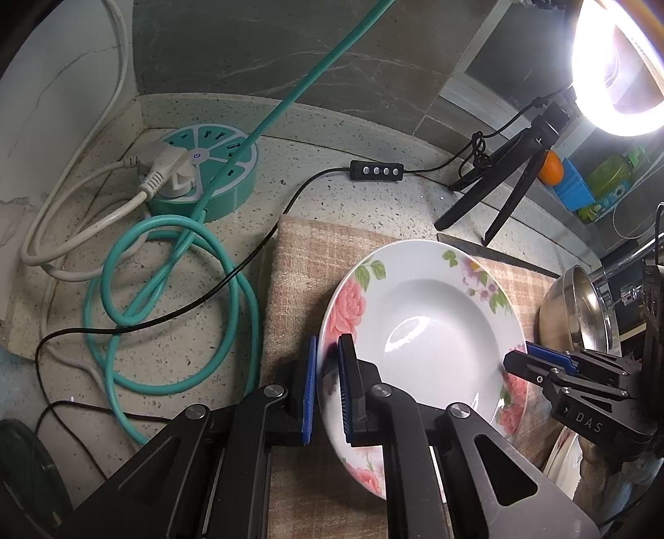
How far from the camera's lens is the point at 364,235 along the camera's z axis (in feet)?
0.655

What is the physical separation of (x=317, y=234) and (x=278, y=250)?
0.111 feet

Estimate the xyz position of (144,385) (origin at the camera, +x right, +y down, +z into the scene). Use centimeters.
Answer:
(-12.6, 7.6, 13.1)

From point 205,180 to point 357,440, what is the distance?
206mm

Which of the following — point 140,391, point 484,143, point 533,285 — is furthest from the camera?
point 533,285

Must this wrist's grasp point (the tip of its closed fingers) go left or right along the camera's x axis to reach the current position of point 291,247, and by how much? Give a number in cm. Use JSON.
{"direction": "left", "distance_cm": 2.3}

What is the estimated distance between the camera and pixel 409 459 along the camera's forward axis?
4.8 cm

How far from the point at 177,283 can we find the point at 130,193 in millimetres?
120

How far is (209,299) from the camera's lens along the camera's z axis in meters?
0.175

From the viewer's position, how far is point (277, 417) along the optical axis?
0.230 feet

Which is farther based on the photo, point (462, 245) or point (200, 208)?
point (462, 245)

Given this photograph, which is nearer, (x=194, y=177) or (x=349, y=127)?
(x=194, y=177)

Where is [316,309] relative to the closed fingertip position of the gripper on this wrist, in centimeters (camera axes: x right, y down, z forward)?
(-0.6, -1.3, 2.6)

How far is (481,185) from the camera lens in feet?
0.727

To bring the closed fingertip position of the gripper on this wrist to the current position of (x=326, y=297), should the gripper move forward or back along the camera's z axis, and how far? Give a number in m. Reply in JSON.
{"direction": "forward", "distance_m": 0.033}

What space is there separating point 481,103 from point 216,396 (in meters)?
0.524

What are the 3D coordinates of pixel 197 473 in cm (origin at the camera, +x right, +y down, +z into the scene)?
(-3.4, 5.3, 4.6)

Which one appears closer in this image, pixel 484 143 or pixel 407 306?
pixel 407 306

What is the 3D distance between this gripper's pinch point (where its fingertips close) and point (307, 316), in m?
0.025

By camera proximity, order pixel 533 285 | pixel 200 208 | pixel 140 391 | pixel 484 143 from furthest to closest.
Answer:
pixel 533 285
pixel 484 143
pixel 200 208
pixel 140 391

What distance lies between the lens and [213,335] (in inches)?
6.52

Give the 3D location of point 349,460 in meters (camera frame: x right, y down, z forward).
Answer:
(0.011, 0.089, 0.098)

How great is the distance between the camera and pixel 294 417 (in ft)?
0.230

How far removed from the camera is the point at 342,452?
9.9 centimetres

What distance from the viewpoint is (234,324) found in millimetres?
161

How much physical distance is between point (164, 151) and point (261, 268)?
12.1cm

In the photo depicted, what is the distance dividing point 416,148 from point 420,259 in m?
0.190
